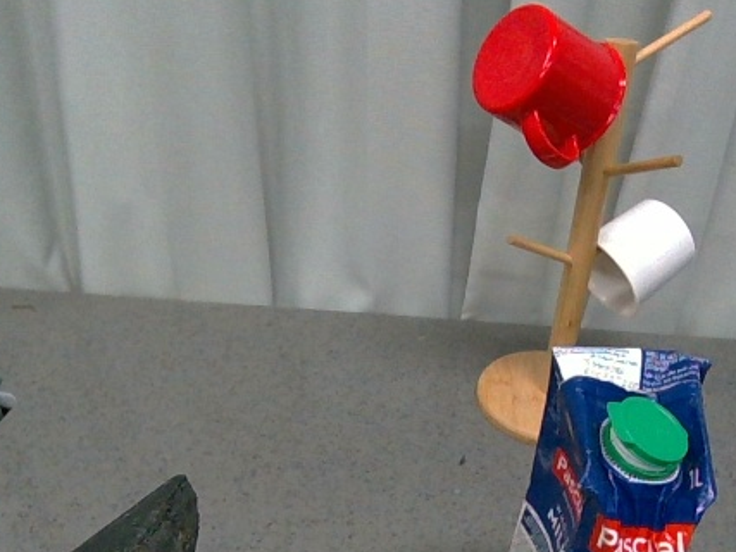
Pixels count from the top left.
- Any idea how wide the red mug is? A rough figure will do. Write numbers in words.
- Ninety-three millimetres
